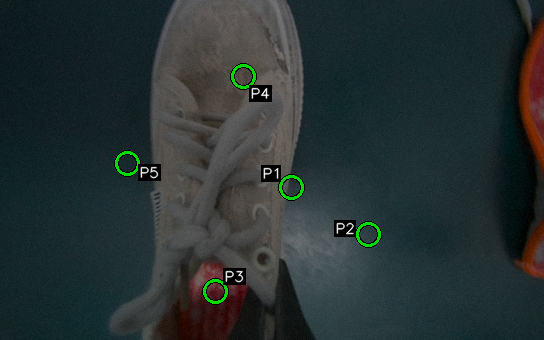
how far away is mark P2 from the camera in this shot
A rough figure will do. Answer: 7 inches
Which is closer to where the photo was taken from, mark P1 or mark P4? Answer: mark P4
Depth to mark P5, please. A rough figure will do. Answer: 6 inches
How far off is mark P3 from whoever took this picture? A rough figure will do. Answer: 4 inches
